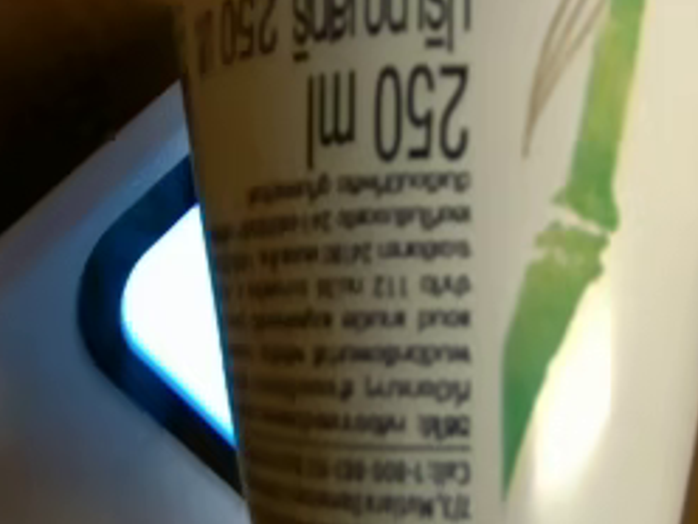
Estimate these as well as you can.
Query: Not the pixel distance, the real one: how far is the spot at (18,300) from the spot at (167,108)? (Unit: metres) Answer in JSON.
Result: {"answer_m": 0.032}
Query: Which one's nearer, the spot at (37,195) or the spot at (167,108)? Answer in JSON.
Result: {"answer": "spot at (167,108)"}
Query: Identify the one closer to the camera: the spot at (144,18) or the spot at (181,466). Answer in JSON.
Result: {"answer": "spot at (181,466)"}
Query: How far is the spot at (49,114) from me, looking through this camera? (Unit: metres) Answer in JSON.
Result: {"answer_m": 0.195}
Query: Depth estimate for the spot at (29,457), please. (Unit: metres) Answer in JSON.
Result: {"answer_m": 0.134}
Query: If I'm looking through this camera, how far away is the spot at (18,300)? (Unit: metres) Answer in JSON.
Result: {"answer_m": 0.123}
Query: Work out how far the spot at (144,18) is from the spot at (181,466). (Unit: metres) Answer in JSON.
Result: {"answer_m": 0.114}
